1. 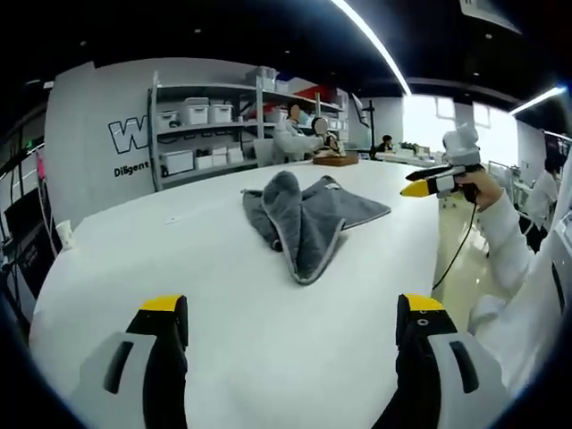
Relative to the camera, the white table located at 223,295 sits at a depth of 0.22 m.
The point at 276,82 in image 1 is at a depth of 2.62 m.
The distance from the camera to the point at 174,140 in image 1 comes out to 2.19 m.
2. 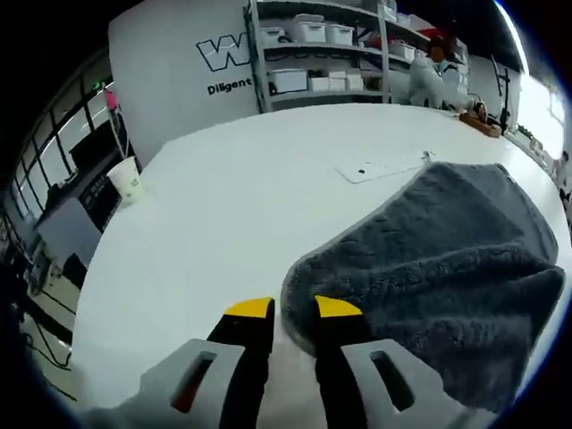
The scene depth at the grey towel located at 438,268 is 0.11 m.
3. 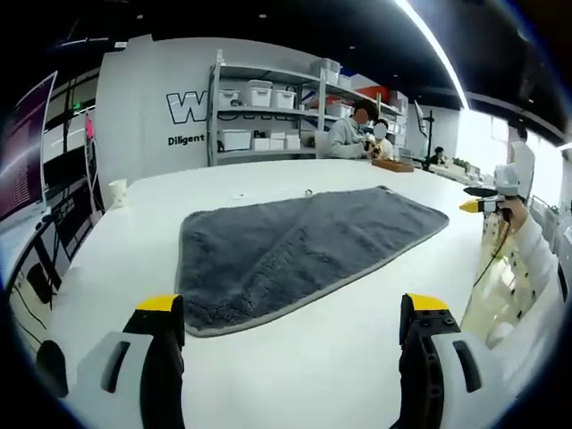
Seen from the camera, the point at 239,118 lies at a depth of 2.48 m.
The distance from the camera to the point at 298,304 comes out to 0.21 m.
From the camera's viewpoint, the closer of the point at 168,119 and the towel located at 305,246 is the towel located at 305,246.
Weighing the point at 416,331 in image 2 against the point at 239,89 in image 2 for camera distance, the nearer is the point at 416,331 in image 2.
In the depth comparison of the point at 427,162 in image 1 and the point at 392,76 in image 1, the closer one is the point at 427,162 in image 1.
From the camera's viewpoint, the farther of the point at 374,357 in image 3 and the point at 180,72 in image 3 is the point at 180,72 in image 3.
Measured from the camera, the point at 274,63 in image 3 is 2.35 m away.
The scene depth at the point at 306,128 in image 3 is 3.12 m.
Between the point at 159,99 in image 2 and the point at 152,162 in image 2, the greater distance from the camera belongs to the point at 159,99 in image 2.
